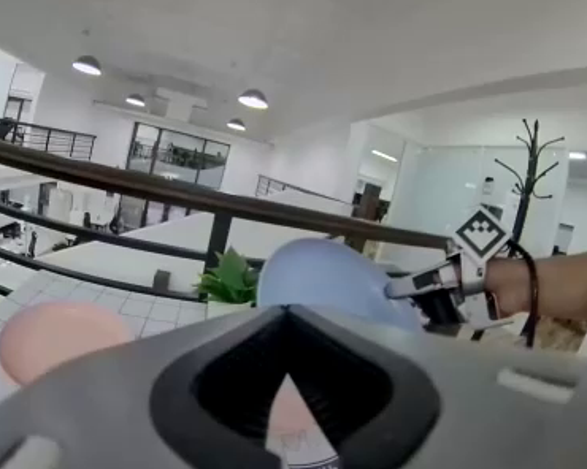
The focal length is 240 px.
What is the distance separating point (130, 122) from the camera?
211.16 inches

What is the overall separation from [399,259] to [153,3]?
6.084 metres

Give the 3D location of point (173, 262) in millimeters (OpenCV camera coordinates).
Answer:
(-1170, 302, 2207)

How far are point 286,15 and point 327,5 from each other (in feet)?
2.177

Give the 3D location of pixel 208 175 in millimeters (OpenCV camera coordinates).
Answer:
(-2486, -1701, 6531)

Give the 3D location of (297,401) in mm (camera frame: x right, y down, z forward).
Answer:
(10, 311, 409)

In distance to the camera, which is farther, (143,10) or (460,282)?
(143,10)

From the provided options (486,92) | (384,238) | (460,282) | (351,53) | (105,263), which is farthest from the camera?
(351,53)

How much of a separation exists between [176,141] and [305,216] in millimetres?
6660

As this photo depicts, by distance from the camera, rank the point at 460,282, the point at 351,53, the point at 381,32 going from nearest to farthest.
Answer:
the point at 460,282 < the point at 381,32 < the point at 351,53

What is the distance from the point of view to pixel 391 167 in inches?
162.37

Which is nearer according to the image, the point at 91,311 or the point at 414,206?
the point at 91,311

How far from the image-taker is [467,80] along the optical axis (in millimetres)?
1389

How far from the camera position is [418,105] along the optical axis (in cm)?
200.4

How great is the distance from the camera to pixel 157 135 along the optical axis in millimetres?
5792

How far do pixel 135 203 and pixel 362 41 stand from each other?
716.3 centimetres

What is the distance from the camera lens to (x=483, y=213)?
293mm

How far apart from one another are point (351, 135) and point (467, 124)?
1.855 m

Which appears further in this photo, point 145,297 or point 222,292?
point 145,297

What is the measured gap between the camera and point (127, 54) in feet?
12.055

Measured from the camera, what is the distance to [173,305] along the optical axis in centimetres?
57.4

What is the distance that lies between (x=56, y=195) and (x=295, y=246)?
746.3 centimetres

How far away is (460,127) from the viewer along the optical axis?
308.9cm
